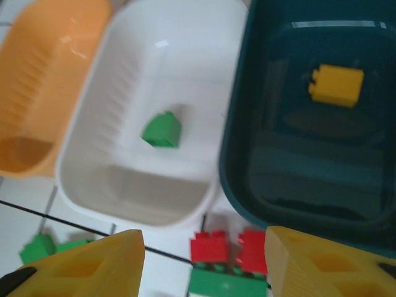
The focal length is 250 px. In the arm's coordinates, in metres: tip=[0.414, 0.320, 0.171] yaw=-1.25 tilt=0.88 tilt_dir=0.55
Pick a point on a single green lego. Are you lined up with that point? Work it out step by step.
Single green lego: pixel (162, 129)
Spot straight below the gripper: (242, 245)
Error right in the picture ≈ -0.071 m
Error up in the picture ≈ 0.114 m
Picture right, in the arm's axes = (cos(yaw), sin(yaw)) = (cos(-1.25), sin(-1.25)) = (0.315, -0.949)
Picture up, in the arm's axes = (-sin(yaw), cos(yaw)) = (0.949, 0.315)
Move = error right · picture right + error up · picture up = -0.071 · (0.315, -0.949) + 0.114 · (0.949, 0.315) = (0.086, 0.103) m
Target = tip + move = (0.414, 0.320) + (0.086, 0.103) = (0.500, 0.423) m
Distance to move = √(0.086² + 0.103²) = 0.134 m
Lined up (within 0.02 m)? 0.134 ≥ 0.02, so no
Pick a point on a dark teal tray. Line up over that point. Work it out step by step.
Dark teal tray: pixel (247, 186)
Spot straight below the gripper: (242, 245)
Error right in the picture ≈ 0.008 m
Error up in the picture ≈ 0.054 m
Picture right, in the arm's axes = (cos(yaw), sin(yaw)) = (cos(-1.25), sin(-1.25)) = (0.315, -0.949)
Picture up, in the arm's axes = (-sin(yaw), cos(yaw)) = (0.949, 0.315)
Move = error right · picture right + error up · picture up = 0.008 · (0.315, -0.949) + 0.054 · (0.949, 0.315) = (0.054, 0.009) m
Target = tip + move = (0.414, 0.320) + (0.054, 0.009) = (0.468, 0.329) m
Distance to move = √(0.054² + 0.009²) = 0.055 m
Lined up before the move (within 0.02 m)? 0.055 ≥ 0.02, so no
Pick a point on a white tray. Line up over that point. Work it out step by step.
White tray: pixel (117, 179)
Spot straight below the gripper: (242, 245)
Error right in the picture ≈ -0.140 m
Error up in the picture ≈ 0.076 m
Picture right, in the arm's axes = (cos(yaw), sin(yaw)) = (cos(-1.25), sin(-1.25)) = (0.315, -0.949)
Picture up, in the arm's axes = (-sin(yaw), cos(yaw)) = (0.949, 0.315)
Move = error right · picture right + error up · picture up = -0.140 · (0.315, -0.949) + 0.076 · (0.949, 0.315) = (0.028, 0.157) m
Target = tip + move = (0.414, 0.320) + (0.028, 0.157) = (0.442, 0.477) m
Distance to move = √(0.028² + 0.157²) = 0.159 m
Lined up before the move (within 0.02 m)? 0.159 ≥ 0.02, so no
